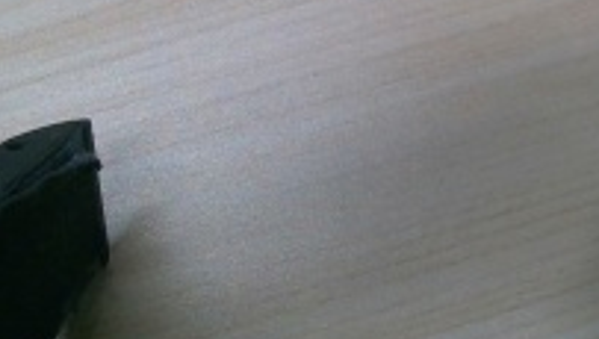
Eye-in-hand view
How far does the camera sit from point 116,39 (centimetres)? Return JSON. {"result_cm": 12.1}
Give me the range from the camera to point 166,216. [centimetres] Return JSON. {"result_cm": 10.7}
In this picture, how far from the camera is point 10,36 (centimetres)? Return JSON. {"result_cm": 12.2}
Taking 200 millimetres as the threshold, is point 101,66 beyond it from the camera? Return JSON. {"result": false}
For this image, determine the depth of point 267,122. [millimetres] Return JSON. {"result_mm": 113}
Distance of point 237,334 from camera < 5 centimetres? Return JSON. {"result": false}
